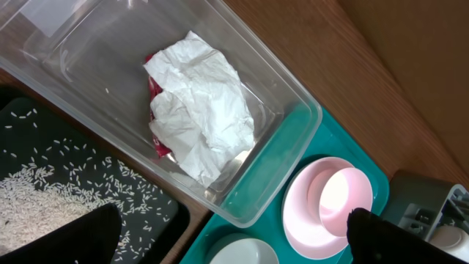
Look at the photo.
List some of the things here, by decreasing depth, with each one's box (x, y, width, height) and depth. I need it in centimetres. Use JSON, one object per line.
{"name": "pink cup", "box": [308, 167, 65, 70], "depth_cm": 45.1}
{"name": "teal tray", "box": [180, 109, 209, 155], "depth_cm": 44.5}
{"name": "pink plate", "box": [282, 157, 71, 103], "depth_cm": 43.4}
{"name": "white crumpled tissue", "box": [144, 32, 110, 156], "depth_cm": 30.3}
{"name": "clear plastic bin", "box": [0, 0, 322, 227], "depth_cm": 29.8}
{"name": "red wrapper", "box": [145, 54, 26, 104], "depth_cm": 29.1}

